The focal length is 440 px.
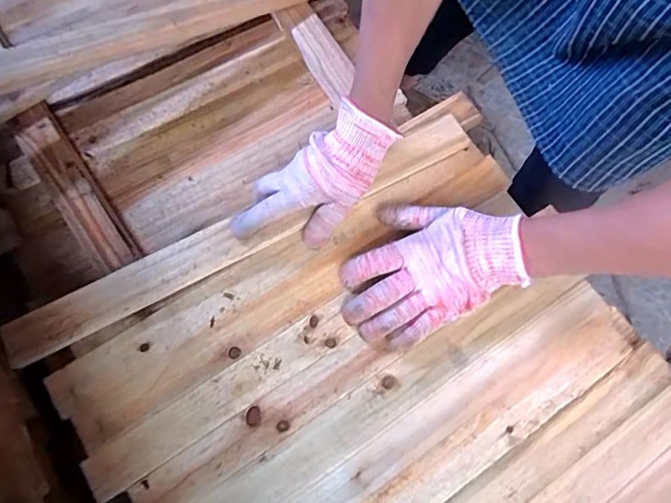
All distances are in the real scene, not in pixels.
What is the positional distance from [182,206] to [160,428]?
0.247m

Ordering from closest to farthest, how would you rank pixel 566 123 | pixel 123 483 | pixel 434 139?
pixel 123 483
pixel 434 139
pixel 566 123

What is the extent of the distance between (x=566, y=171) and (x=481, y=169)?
12.8 cm

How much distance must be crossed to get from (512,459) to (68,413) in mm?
412

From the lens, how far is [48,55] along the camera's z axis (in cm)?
47.3

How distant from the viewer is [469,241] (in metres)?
0.412

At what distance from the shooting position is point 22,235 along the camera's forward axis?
496 mm

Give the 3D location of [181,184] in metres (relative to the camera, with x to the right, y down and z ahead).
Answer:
(-0.185, -0.081, 0.531)

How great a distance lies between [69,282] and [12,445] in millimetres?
177

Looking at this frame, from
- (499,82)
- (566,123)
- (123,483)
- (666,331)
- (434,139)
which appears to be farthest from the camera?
(499,82)

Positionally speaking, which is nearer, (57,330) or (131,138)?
(57,330)

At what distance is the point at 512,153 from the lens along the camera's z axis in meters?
1.077

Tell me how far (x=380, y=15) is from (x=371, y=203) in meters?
0.179

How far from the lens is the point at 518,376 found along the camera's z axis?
0.433m

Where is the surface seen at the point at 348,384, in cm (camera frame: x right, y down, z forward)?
(1.2, 12.6, 42.2)

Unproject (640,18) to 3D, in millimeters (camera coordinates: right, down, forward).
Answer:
(296, -226, 430)

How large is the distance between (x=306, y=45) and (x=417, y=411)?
453 millimetres

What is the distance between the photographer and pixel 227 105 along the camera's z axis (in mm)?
564

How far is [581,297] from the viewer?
454 millimetres

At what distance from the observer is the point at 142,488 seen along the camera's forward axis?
0.389 m

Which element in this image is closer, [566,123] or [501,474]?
[501,474]

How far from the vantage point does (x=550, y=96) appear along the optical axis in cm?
58.0
